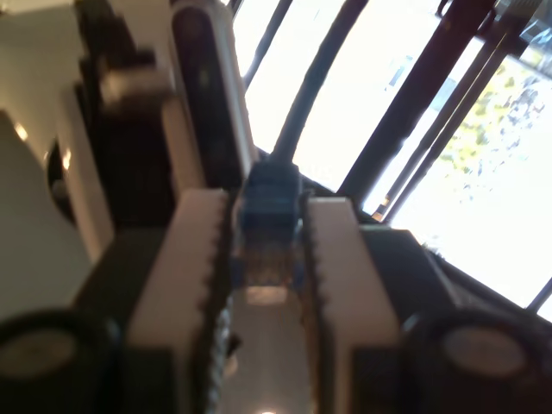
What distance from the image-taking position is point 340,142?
2.80 metres

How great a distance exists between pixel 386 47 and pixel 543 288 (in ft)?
4.84

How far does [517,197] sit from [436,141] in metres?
0.50

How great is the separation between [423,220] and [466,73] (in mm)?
771

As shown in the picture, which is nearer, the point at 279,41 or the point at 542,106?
the point at 542,106

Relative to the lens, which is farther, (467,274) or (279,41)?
(279,41)

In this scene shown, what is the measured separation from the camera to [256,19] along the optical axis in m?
3.19

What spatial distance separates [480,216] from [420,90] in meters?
0.74

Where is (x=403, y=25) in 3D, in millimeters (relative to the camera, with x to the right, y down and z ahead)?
(674, -964, 2757)

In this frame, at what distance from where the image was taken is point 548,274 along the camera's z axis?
2.70 meters

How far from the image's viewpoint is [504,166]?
2.72 meters

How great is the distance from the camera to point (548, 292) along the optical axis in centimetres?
267.2

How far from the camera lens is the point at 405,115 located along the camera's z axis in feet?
8.42

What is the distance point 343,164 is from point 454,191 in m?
0.59

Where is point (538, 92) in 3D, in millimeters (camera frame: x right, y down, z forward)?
(1350, -601, 2702)

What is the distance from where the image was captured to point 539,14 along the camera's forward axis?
107.54 inches

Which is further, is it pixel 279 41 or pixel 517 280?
pixel 279 41

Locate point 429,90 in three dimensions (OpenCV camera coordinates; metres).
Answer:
(0.755, -0.581, 2.570)

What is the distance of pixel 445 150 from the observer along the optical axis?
2736mm

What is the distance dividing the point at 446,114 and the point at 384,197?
0.52 metres

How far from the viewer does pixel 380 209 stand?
2.71 m
